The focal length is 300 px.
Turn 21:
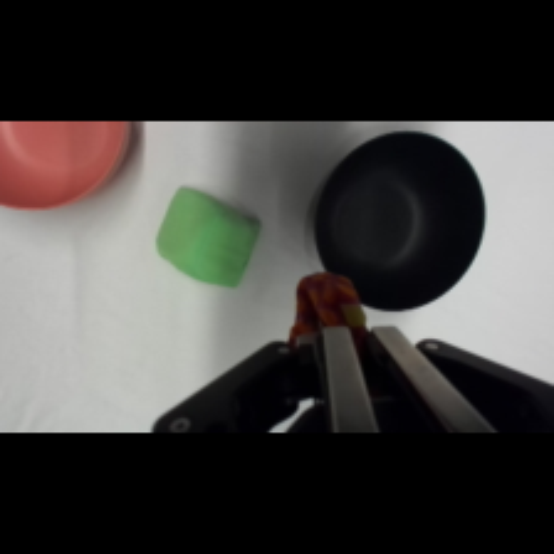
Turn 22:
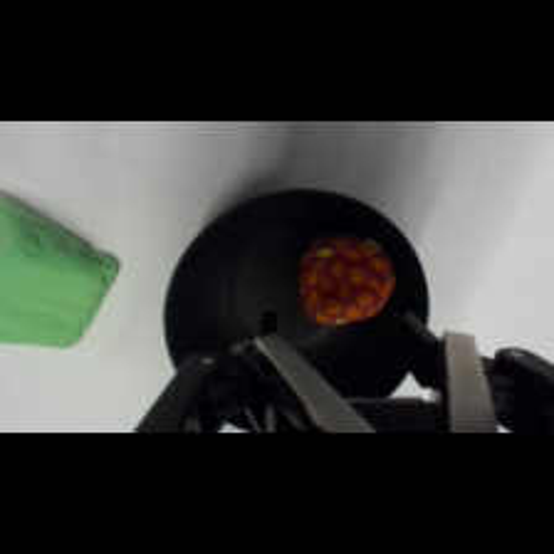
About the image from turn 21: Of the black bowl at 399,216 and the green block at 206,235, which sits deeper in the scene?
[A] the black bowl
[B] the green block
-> [A] the black bowl
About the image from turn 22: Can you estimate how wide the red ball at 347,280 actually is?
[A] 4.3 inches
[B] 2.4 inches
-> [B] 2.4 inches
